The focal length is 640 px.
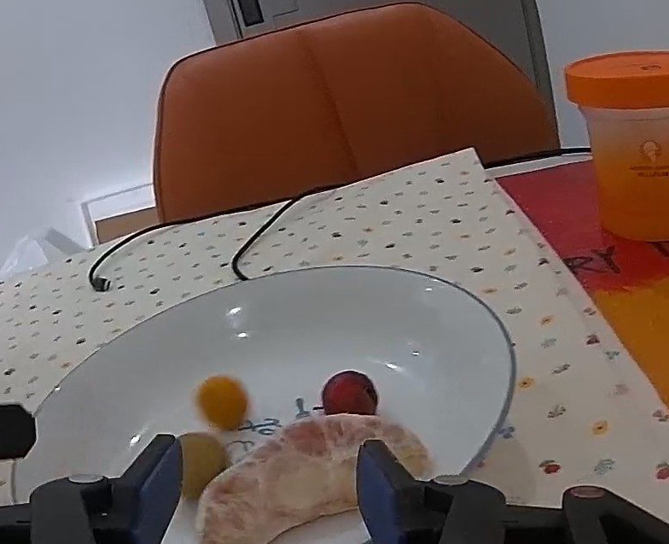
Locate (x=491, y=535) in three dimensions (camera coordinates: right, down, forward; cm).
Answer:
(2.2, 3.5, 8.0)

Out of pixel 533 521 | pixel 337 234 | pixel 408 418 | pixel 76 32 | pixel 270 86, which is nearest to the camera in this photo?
pixel 533 521

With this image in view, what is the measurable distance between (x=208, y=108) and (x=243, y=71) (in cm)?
7.1

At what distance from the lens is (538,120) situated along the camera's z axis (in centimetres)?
72.1

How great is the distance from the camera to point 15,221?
1.827 metres

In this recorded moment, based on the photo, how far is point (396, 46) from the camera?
2.437ft

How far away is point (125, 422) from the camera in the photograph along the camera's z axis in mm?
286

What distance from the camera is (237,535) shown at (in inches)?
7.91

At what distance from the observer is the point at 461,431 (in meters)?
0.222

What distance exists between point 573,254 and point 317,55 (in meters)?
0.474

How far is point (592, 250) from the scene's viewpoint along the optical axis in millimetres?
380

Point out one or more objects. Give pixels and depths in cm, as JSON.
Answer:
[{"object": "plate", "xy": [428, 299], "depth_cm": 29.3}]

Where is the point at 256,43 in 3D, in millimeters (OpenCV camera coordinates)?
(-89, -275, 731)

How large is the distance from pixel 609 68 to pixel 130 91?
1.585 meters

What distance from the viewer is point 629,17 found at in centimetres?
113.6

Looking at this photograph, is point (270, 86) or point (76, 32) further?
point (76, 32)

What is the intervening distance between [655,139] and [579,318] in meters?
0.130

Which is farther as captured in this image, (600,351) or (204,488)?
(600,351)
